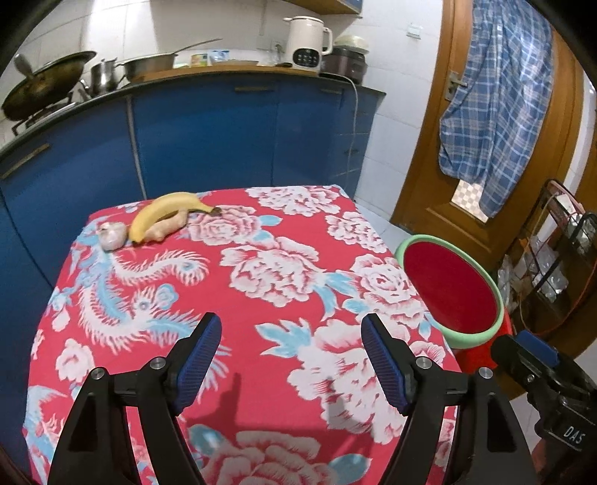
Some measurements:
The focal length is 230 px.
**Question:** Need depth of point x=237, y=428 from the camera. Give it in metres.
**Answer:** About 0.156 meters

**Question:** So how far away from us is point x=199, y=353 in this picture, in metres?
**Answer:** About 0.083 meters

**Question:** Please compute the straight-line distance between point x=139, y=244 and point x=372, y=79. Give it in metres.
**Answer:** About 1.409 meters

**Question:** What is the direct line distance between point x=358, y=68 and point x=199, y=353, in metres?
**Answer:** About 1.419 meters

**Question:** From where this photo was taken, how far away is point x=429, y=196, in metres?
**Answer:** About 1.139 meters

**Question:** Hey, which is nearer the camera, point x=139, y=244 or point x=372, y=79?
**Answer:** Point x=139, y=244

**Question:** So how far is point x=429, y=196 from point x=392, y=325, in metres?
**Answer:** About 1.191 meters

